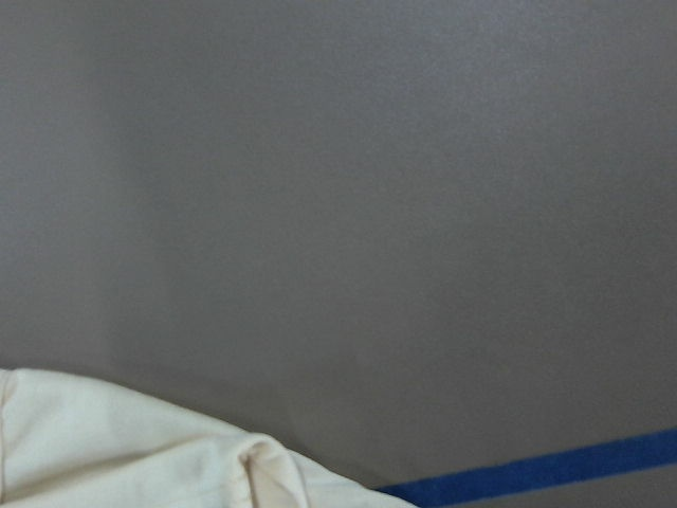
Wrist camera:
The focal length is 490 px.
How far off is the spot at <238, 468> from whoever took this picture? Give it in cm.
roughly 16.3 centimetres
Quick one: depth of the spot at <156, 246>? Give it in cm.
roughly 18.6 centimetres
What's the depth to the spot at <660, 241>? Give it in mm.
roughly 147 millimetres
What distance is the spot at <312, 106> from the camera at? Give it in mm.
roughly 175 millimetres
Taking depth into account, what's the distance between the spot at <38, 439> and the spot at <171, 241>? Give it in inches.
roughly 3.6 inches
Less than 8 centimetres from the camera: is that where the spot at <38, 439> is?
nope
